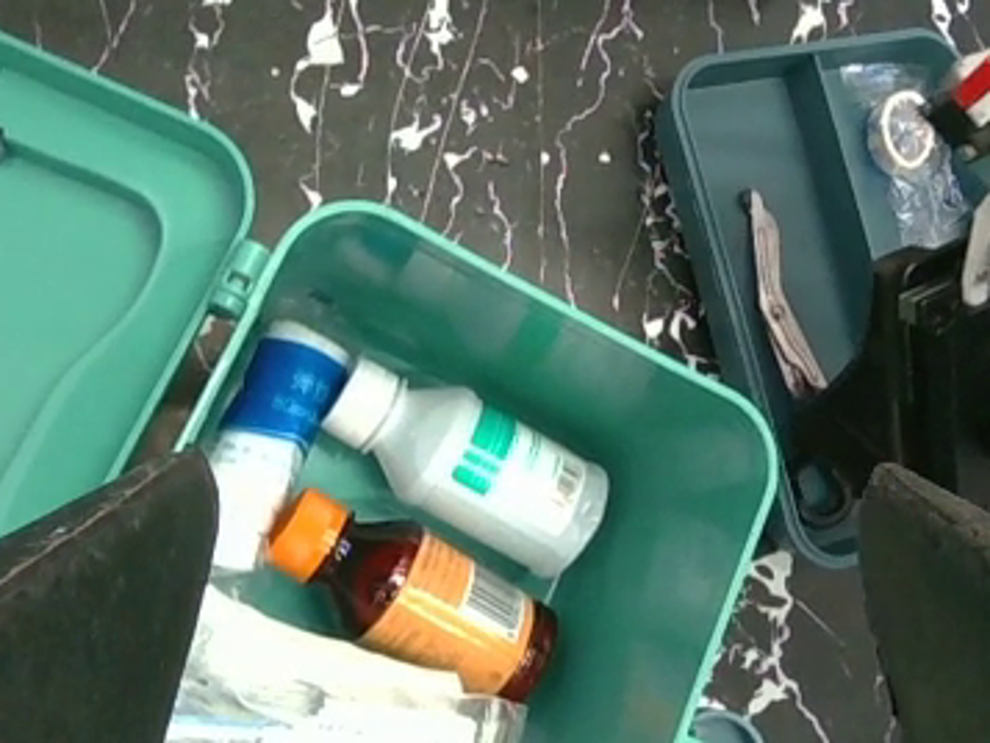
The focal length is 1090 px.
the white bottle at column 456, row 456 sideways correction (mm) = 28 left
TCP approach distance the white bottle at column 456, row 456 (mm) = 127
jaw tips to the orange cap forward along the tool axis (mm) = 104
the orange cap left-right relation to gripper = left
